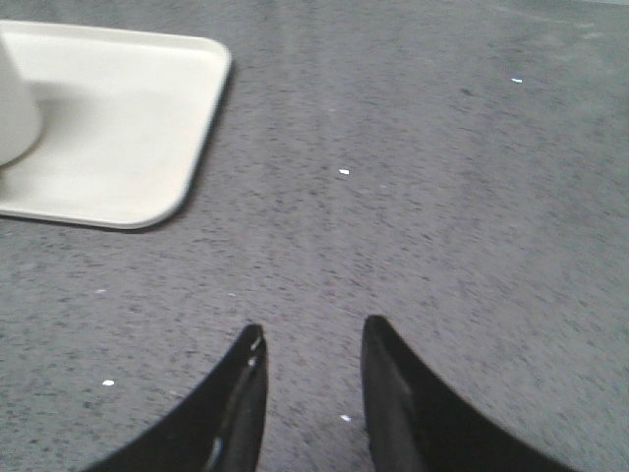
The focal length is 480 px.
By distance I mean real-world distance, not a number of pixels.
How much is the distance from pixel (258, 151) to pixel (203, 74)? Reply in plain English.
They're about 4.2 in apart.
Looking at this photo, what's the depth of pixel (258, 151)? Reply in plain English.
About 14.6 in from the camera.
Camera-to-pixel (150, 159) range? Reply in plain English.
Estimated at 14.1 in.
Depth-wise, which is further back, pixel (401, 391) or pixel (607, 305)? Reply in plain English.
I think pixel (607, 305).
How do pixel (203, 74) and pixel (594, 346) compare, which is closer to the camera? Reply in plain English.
Pixel (594, 346) is closest.
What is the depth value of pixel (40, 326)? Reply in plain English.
It's roughly 10.9 in from the lens.
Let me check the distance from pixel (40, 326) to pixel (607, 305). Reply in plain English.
About 13.2 in, straight-line.
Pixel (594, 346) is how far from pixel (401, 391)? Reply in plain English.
Approximately 9.9 in.
